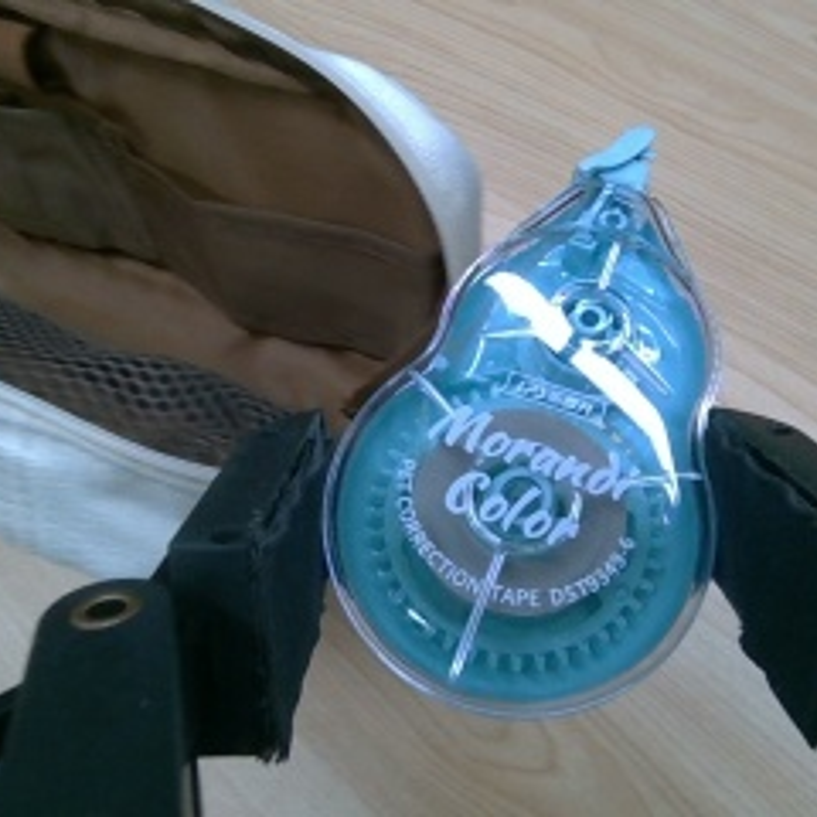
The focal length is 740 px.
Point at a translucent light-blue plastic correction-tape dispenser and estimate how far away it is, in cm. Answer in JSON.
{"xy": [519, 515], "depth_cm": 7.8}
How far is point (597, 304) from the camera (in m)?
0.090
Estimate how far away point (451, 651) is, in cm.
7.9
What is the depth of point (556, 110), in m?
0.294
